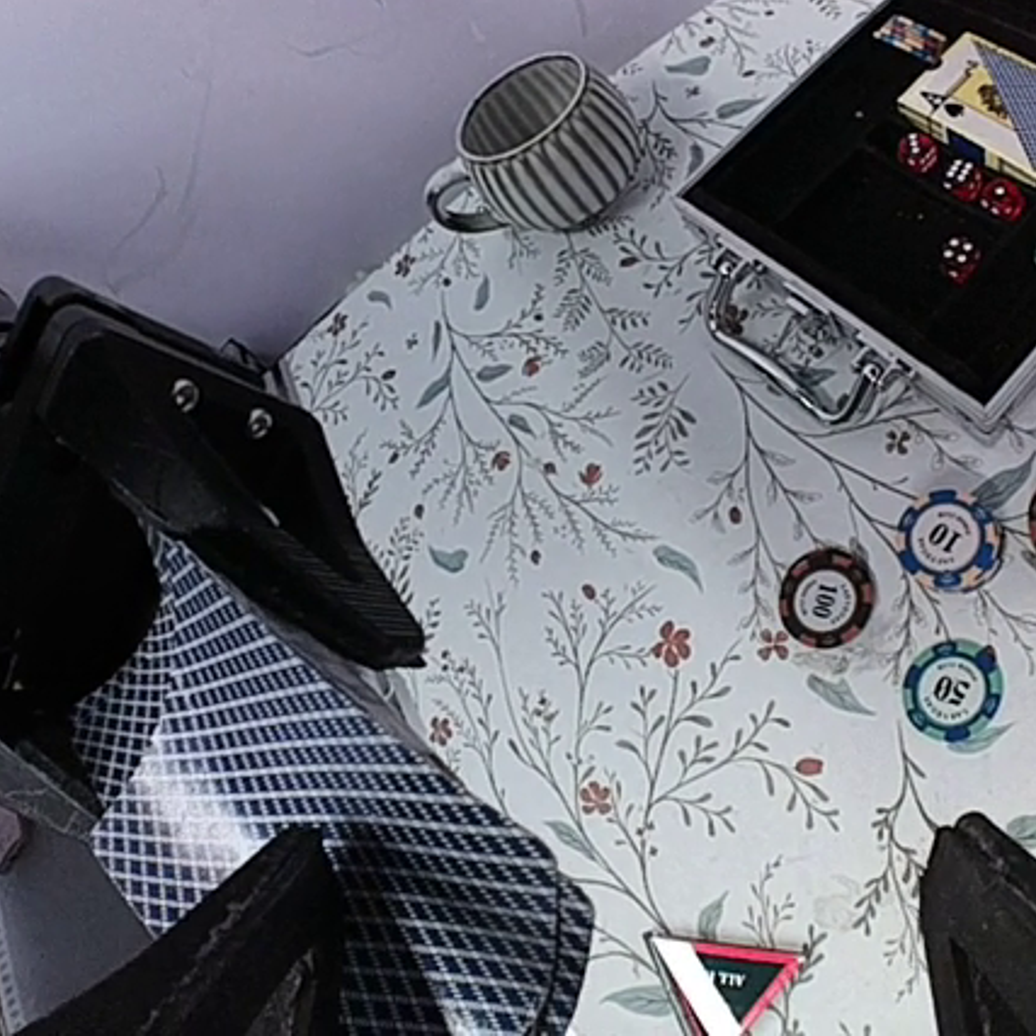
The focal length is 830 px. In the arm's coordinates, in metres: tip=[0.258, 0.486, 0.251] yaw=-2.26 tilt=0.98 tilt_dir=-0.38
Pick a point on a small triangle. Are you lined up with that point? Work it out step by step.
Small triangle: pixel (724, 986)
Going straight down, the gripper lands at: (633, 872)
Error right in the picture ≈ -0.071 m, after correcting for the viewing angle (in raw pixels, the point is right of the landing spot)
Error up in the picture ≈ -0.059 m
Picture right, in the arm's axes = (cos(yaw), sin(yaw)) = (cos(-2.26), sin(-2.26)) = (-0.636, -0.772)
Picture up, in the arm's axes = (-sin(yaw), cos(yaw)) = (0.772, -0.636)
Move = error right × picture right + error up × picture up = -0.071 × (-0.636, -0.772) + (-0.059) × (0.772, -0.636) = (0.000, 0.092) m
New position = tip + move = (0.258, 0.486) + (0.000, 0.092) = (0.258, 0.578) m
Distance to move = √(0.000² + 0.092²) = 0.092 m
Lined up (within 0.02 m)? 0.092 ≥ 0.02, so no
